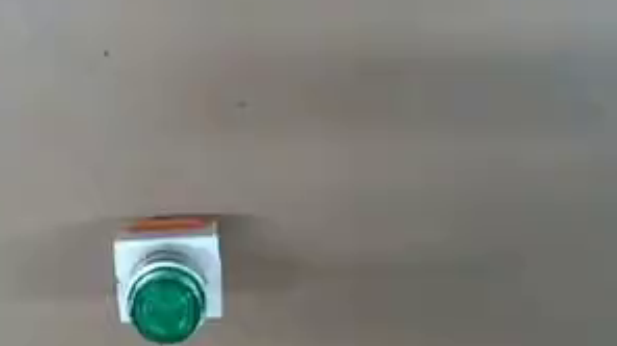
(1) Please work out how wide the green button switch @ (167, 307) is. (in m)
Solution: Approximately 0.024 m
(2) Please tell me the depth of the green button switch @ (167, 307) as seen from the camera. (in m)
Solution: Approximately 0.260 m
